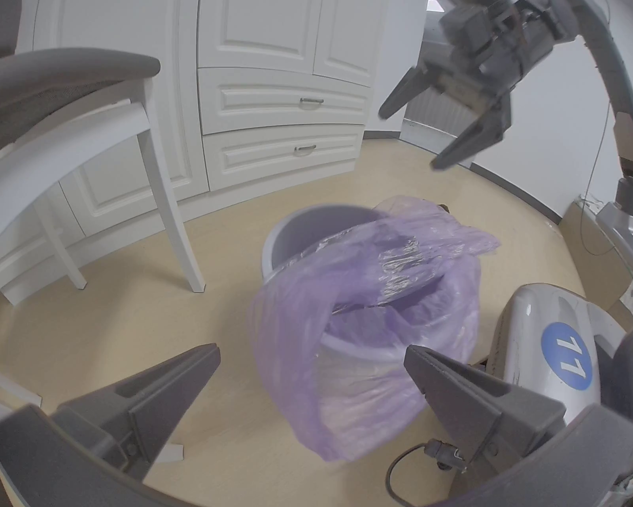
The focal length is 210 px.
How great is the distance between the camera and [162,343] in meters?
0.32

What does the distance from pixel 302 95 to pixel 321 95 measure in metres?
0.09

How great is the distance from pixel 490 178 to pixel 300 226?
2403 millimetres

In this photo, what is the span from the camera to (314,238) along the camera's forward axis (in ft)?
1.01

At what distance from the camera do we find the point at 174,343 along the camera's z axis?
1.080ft

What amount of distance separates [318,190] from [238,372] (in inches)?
29.19

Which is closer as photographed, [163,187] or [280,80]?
[163,187]

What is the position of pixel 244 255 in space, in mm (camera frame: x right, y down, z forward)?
(-191, 6, 529)

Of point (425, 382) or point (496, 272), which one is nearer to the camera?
point (425, 382)

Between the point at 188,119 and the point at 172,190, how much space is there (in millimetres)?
308

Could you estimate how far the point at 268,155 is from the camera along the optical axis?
0.67 meters

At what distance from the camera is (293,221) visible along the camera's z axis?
26.0cm

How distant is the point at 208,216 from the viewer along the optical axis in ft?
2.09

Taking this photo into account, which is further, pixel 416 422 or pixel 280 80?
pixel 280 80

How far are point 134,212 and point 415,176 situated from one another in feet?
4.77

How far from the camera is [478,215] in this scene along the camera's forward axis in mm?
959

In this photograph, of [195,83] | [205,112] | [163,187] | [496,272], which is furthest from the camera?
[496,272]

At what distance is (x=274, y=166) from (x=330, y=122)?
1.013 ft

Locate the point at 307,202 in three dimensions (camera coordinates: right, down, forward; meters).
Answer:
(-0.033, -0.194, 0.771)

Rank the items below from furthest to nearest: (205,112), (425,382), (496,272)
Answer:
(496,272) > (205,112) > (425,382)

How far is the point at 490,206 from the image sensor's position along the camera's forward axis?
1.11 meters

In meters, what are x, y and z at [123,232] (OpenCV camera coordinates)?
(-0.565, -0.058, 0.457)

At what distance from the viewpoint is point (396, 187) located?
1.02 metres
